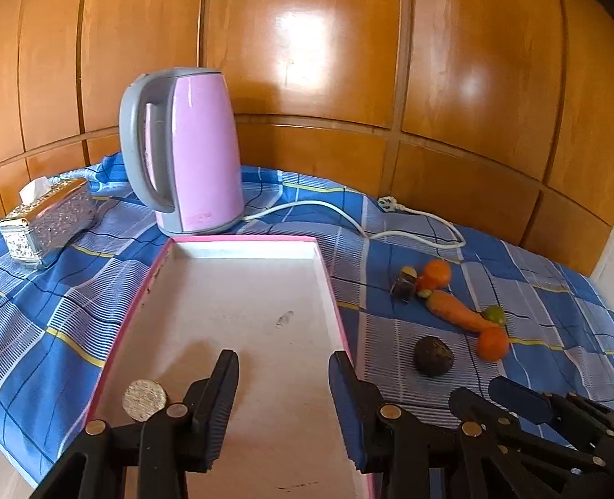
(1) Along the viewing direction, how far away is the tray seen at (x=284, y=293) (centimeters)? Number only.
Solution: 29.6
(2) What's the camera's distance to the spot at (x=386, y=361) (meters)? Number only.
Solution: 0.236
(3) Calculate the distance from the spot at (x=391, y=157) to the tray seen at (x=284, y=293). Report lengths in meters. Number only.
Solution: 0.372
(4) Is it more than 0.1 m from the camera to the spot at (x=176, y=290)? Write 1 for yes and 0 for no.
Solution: 1
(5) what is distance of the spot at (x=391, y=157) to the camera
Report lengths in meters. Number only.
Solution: 0.517
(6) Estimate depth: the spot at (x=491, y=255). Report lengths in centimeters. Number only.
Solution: 45.1
